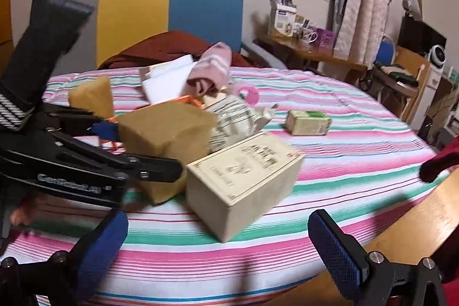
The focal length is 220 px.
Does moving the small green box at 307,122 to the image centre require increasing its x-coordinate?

No

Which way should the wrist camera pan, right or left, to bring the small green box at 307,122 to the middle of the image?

Right

